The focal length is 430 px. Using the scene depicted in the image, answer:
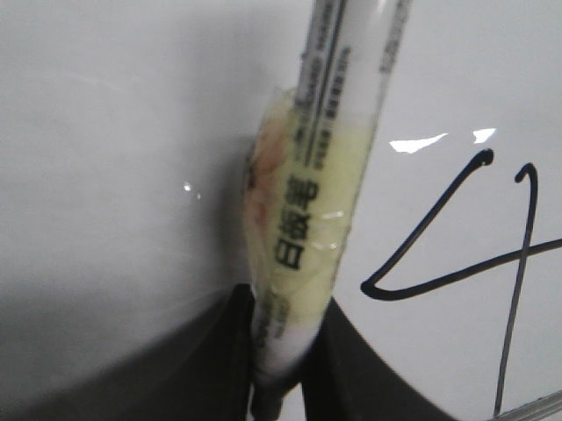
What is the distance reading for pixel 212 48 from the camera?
0.101 meters

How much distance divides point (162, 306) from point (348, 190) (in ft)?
0.193

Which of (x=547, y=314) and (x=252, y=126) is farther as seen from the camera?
(x=547, y=314)

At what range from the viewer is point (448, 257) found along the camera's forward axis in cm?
14.0

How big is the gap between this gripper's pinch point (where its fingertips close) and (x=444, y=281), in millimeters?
60

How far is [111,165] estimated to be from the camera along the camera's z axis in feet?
0.324

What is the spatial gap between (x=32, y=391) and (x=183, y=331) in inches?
1.46

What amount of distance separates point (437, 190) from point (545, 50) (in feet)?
0.181

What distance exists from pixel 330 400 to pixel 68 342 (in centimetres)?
6.8

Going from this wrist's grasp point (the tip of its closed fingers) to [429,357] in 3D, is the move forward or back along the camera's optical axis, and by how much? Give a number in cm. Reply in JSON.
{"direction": "forward", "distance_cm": 3.0}

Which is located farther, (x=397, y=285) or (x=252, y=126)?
(x=397, y=285)

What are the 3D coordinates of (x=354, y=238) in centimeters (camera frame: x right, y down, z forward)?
(2.1, 1.3, 12.6)

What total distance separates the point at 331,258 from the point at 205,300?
0.042m

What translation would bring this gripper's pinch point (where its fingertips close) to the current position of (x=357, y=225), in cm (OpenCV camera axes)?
(2.3, -2.4, 0.9)

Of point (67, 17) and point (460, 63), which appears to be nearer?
point (67, 17)

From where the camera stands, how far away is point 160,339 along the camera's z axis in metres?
0.113

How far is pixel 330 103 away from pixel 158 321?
0.236ft

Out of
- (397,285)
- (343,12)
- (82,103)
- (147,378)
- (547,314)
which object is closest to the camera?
(343,12)

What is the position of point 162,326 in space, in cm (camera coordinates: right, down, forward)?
(-3.1, 3.4, 11.2)

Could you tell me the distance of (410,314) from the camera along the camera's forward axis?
14.0 centimetres

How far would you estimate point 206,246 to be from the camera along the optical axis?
11.1cm

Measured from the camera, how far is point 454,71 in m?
0.125

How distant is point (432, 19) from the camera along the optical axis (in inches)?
4.69

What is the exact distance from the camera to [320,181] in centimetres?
8.1

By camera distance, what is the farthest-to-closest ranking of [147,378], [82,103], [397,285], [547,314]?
[547,314]
[397,285]
[147,378]
[82,103]

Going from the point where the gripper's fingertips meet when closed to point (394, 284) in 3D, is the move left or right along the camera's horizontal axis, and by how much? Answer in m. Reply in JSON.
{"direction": "right", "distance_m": 0.036}

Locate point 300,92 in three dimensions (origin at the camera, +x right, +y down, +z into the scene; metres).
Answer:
(0.004, -0.019, 0.081)
